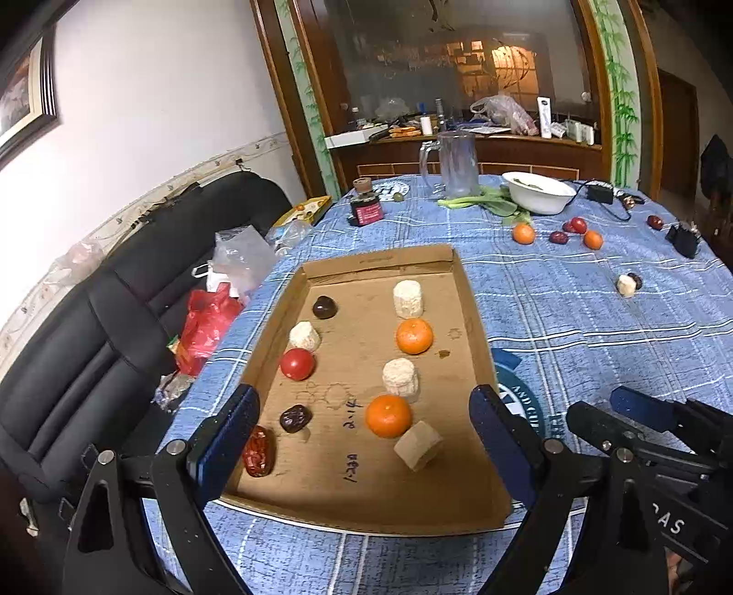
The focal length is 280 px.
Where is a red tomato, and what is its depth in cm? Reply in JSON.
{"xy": [296, 362], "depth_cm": 24.8}
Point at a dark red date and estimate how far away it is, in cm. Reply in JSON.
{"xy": [258, 455], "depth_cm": 18.3}
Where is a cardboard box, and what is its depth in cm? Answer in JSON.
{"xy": [459, 494], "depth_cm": 15.2}
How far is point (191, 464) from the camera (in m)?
0.06
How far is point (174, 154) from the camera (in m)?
0.95
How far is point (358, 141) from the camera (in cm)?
106.9
